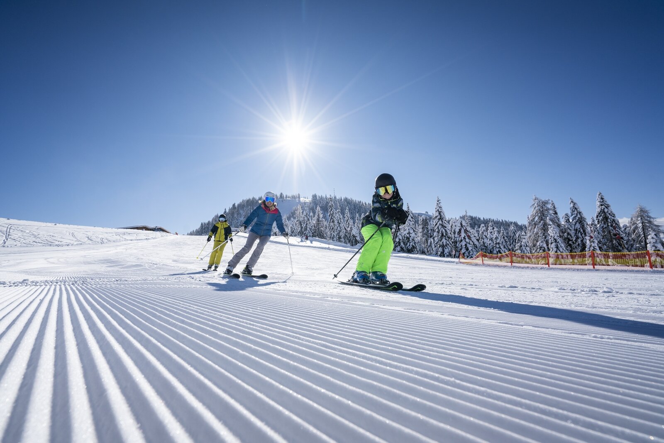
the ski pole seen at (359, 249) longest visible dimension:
3.4 feet
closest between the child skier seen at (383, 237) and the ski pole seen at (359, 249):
The child skier
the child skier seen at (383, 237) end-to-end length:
4.3 feet
